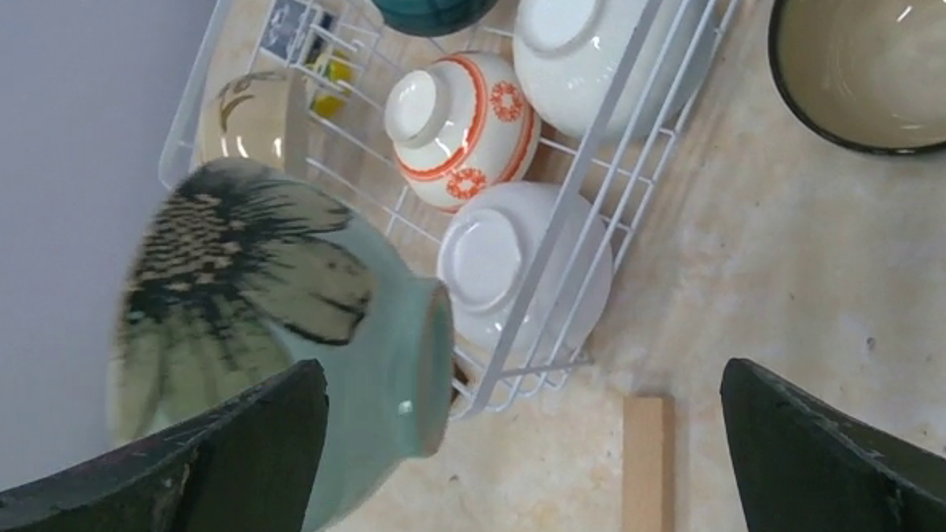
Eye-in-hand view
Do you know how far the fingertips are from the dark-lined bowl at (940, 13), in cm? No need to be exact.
29 cm.
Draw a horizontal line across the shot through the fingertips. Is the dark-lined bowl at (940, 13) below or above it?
Above.
